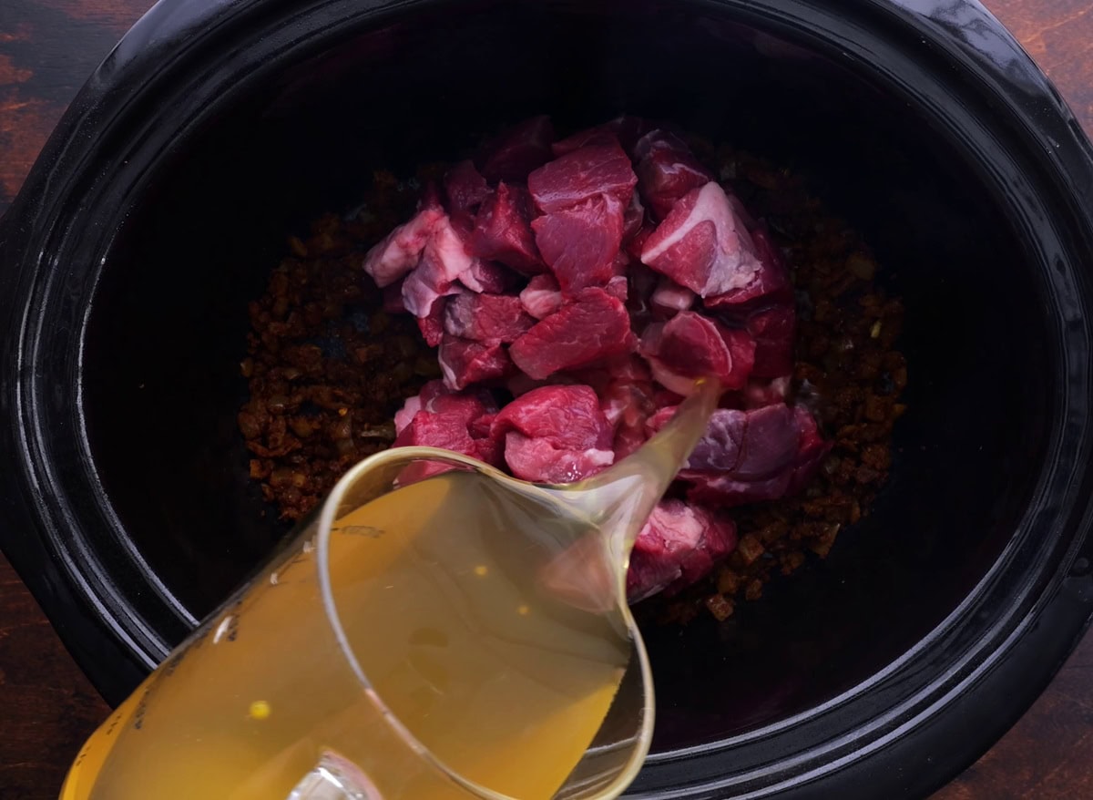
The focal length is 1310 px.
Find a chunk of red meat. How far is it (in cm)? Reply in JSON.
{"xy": [753, 456], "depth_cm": 40.2}
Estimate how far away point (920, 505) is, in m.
0.398
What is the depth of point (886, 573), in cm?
39.5
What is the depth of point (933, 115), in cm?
34.9
